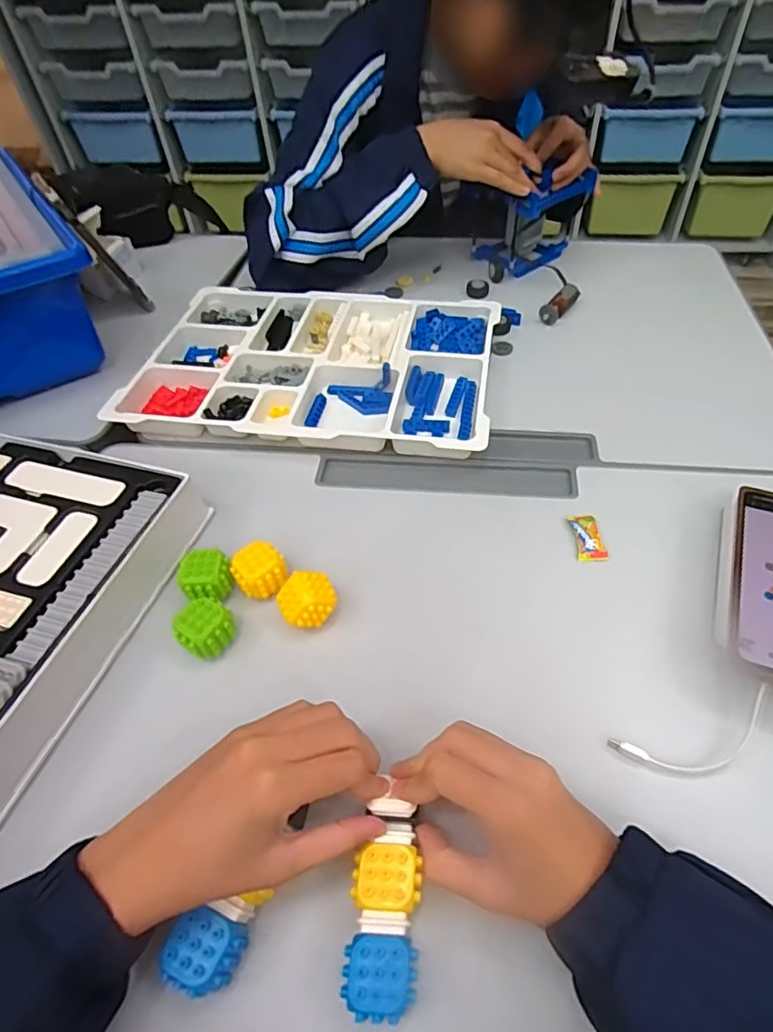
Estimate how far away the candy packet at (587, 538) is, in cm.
46.9
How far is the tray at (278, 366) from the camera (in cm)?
62.2
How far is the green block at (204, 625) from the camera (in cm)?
40.4
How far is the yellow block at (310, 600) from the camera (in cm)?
41.9
